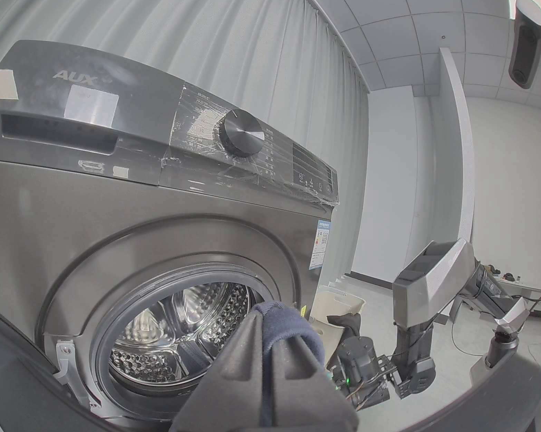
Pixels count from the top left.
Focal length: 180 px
Quick one: depth of the dark cloth at pixel <345, 322>? Answer: 561 mm
Is the separation between the basket at pixel <334, 297> and the camera under 400 mm? Answer: No
is pixel <337, 92> behind pixel <251, 86> depth-wise Answer: Yes
